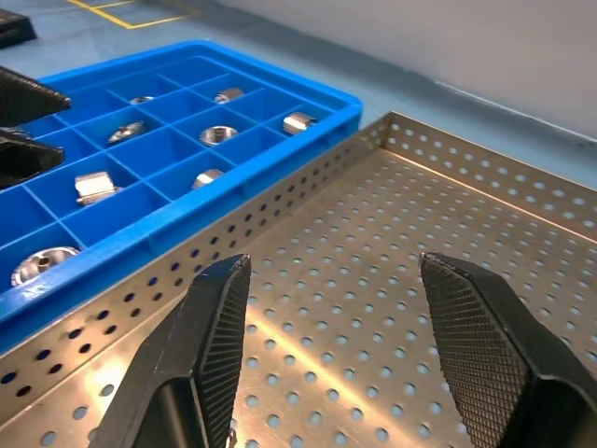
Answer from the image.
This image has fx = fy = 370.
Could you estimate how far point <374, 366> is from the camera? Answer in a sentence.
The depth is 8.8 inches.
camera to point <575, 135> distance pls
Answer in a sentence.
It's roughly 17.1 inches from the lens.
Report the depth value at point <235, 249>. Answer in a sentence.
The camera is 11.1 inches from point <235, 249>.
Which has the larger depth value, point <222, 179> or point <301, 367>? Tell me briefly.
Looks like point <222, 179>.
